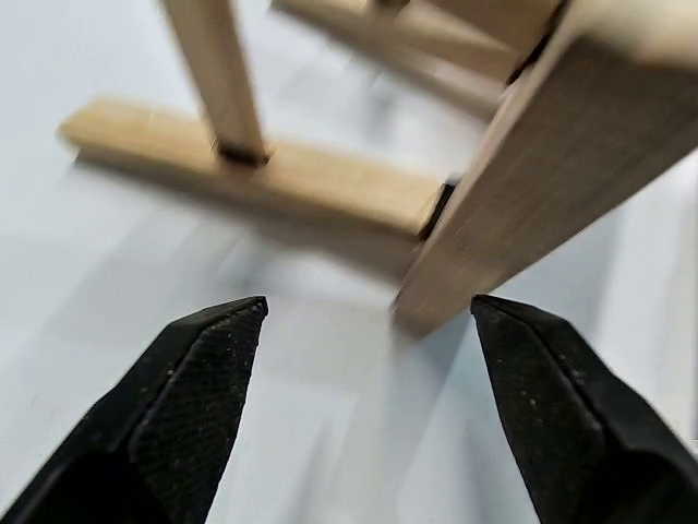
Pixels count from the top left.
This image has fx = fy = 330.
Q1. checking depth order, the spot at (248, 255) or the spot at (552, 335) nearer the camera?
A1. The spot at (552, 335)

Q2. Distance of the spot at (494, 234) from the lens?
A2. 8.8 centimeters

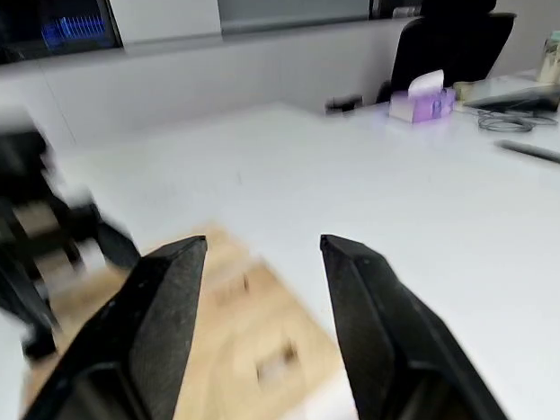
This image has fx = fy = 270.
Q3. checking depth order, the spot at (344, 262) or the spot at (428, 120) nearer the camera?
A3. The spot at (344, 262)

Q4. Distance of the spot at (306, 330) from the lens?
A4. 22.6 centimeters

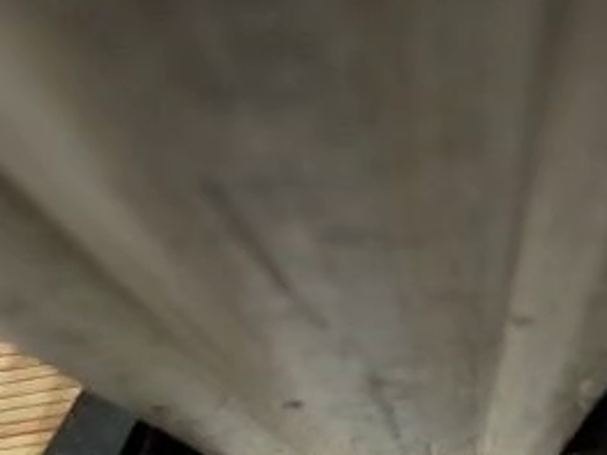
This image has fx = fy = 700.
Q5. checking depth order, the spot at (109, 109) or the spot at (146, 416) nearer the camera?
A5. The spot at (109, 109)

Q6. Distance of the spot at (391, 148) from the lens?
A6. 4.2 centimeters

